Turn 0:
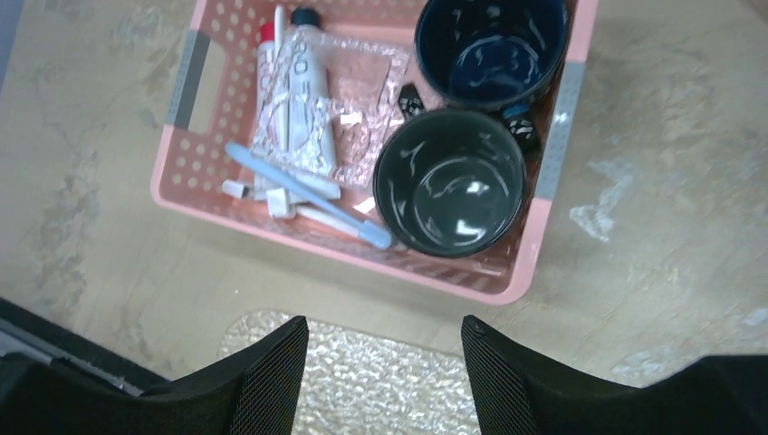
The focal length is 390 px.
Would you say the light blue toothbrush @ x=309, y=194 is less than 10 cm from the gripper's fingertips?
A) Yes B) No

B

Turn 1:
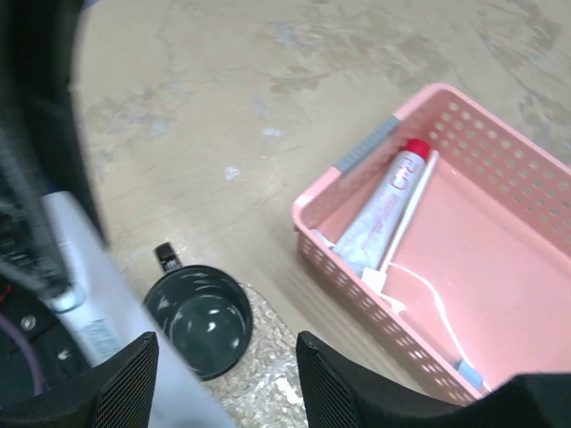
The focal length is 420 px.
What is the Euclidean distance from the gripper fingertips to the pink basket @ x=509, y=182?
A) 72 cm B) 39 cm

B

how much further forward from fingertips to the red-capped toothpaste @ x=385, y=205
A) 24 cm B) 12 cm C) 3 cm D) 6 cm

A

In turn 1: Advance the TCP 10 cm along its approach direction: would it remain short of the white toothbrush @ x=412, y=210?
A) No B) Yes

B

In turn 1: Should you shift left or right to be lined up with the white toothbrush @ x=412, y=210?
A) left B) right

B

